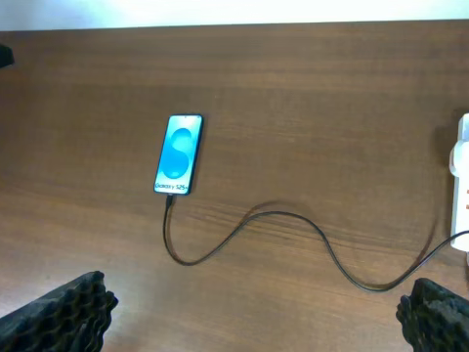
| the phone end-to-end length | 154 millimetres. |
| depth to the phone | 616 millimetres. |
